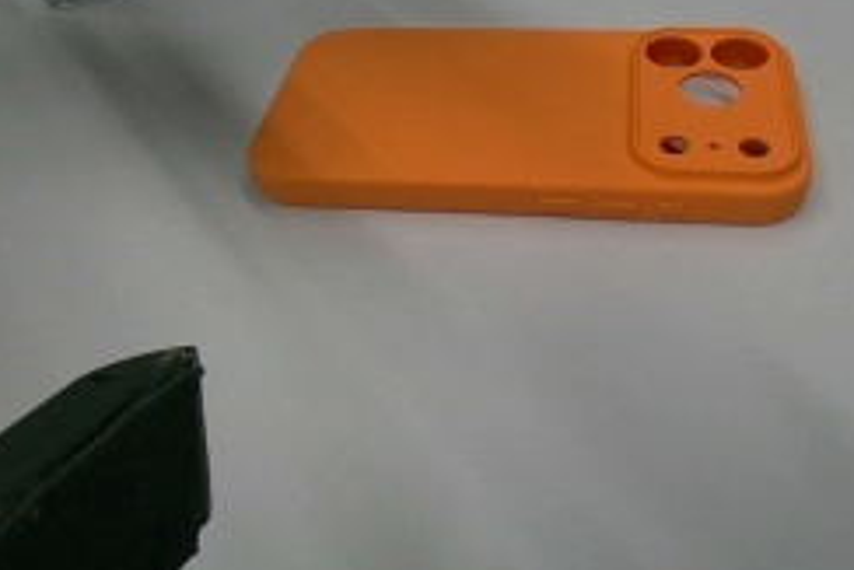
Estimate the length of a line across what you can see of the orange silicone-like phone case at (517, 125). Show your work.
Actual span ≈ 14.9 cm
Endpoints: (260, 125), (803, 125)
Span in the image = 803 − 260 = 543 px
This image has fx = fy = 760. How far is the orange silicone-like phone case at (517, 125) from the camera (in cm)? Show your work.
Distance = focal length × actual span / span in the image = 760 × 14.9 / 543 = 20.9 cm
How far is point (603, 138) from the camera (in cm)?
20.3
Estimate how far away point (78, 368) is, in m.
0.18
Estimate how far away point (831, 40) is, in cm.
24.5
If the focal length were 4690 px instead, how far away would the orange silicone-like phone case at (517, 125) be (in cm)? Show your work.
Distance = focal length × actual span / span in the image = 4690 × 14.9 / 543 = 128.7 cm
